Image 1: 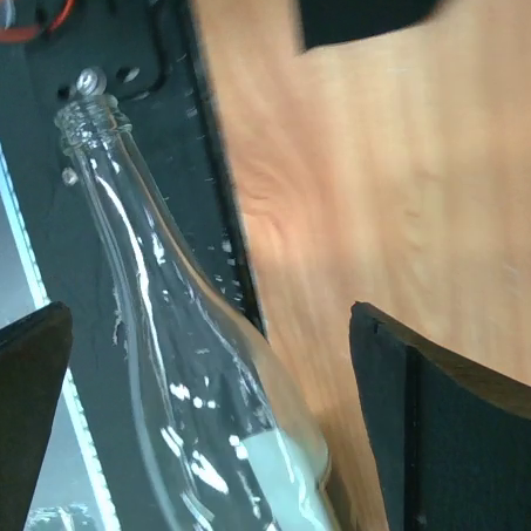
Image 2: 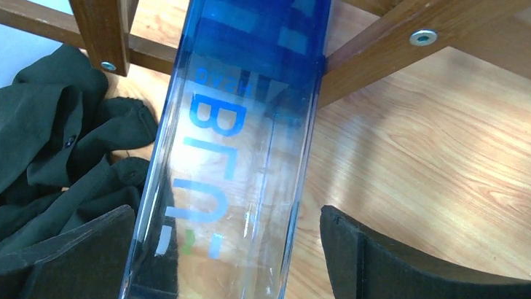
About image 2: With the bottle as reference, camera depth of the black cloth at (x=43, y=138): farther.
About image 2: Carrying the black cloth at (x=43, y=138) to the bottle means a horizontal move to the right in the frame.
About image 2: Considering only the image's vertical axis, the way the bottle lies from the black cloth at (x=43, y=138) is down.
